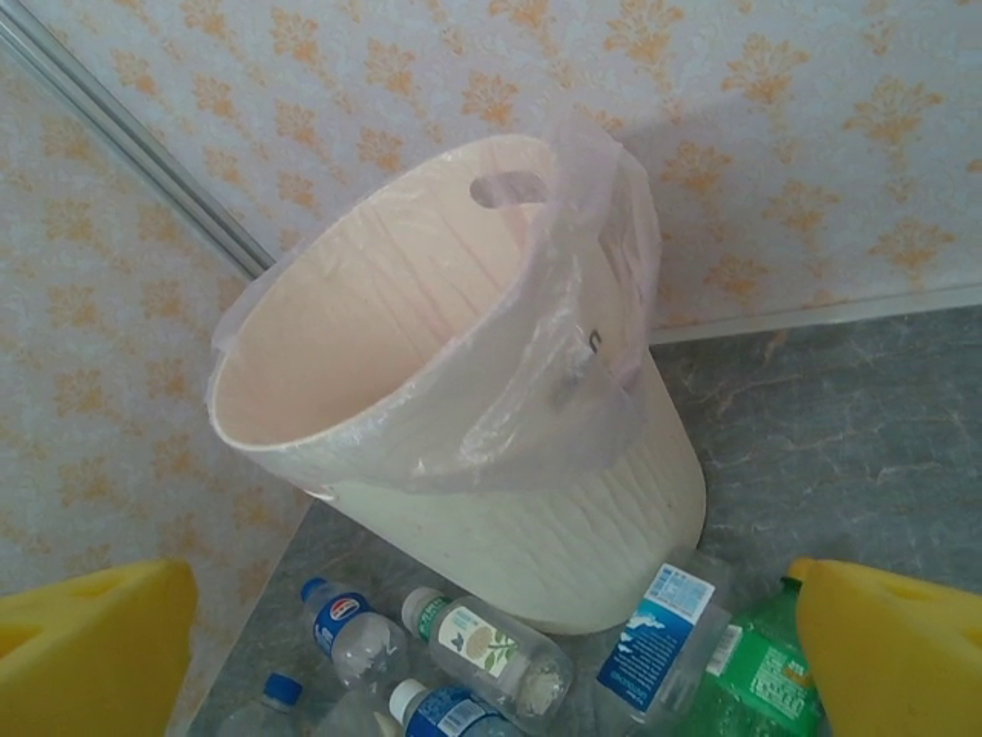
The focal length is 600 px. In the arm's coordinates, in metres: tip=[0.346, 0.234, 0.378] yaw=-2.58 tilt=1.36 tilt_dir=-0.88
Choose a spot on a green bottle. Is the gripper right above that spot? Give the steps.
Green bottle: pixel (752, 676)
Where the gripper would land: below the picture
Offset right in the picture ≈ -0.016 m
Offset up in the picture ≈ 0.094 m
Picture right, in the arm's axes = (cos(yaw), sin(yaw)) = (cos(-2.58), sin(-2.58)) = (-0.846, -0.533)
Picture up, in the arm's axes = (-sin(yaw), cos(yaw)) = (0.533, -0.846)
Move = offset right × picture right + offset up × picture up = -0.016 × (-0.846, -0.533) + 0.094 × (0.533, -0.846) = (0.064, -0.071) m
Target = tip + move = (0.346, 0.234) + (0.064, -0.071) = (0.410, 0.163) m
Distance to move = √(0.064² + (-0.071)²) = 0.096 m
Lined up (within 0.02 m)? 0.096 ≥ 0.02, so no
